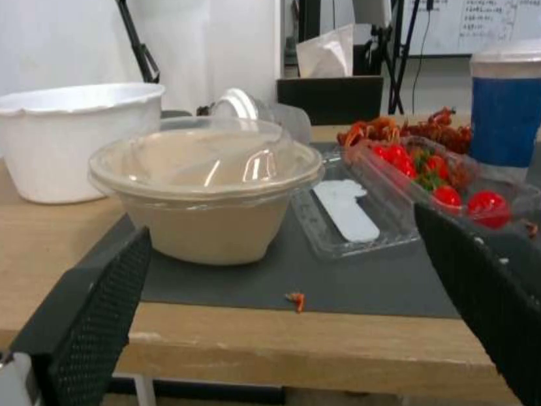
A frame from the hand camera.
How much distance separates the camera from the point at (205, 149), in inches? 12.8 inches
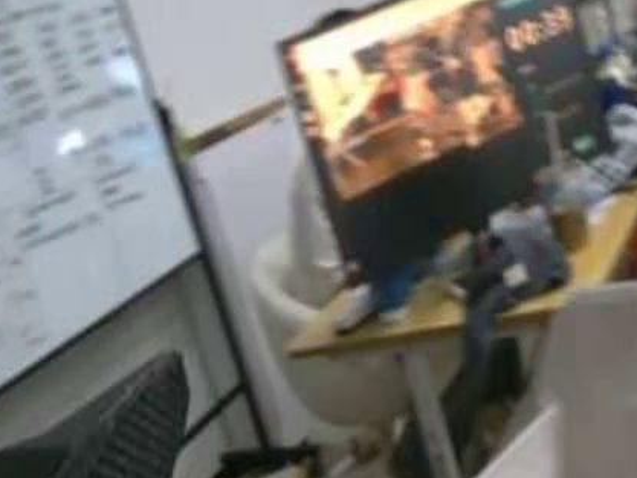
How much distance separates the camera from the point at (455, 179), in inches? 53.0 inches
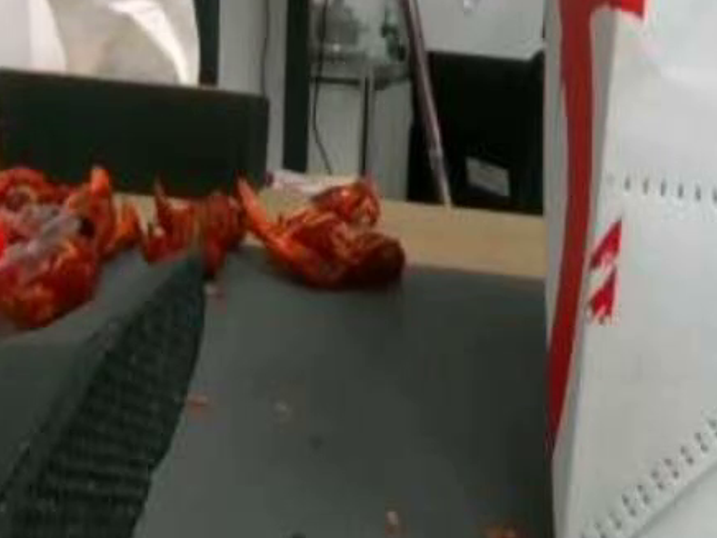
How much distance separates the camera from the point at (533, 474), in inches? 12.3 inches
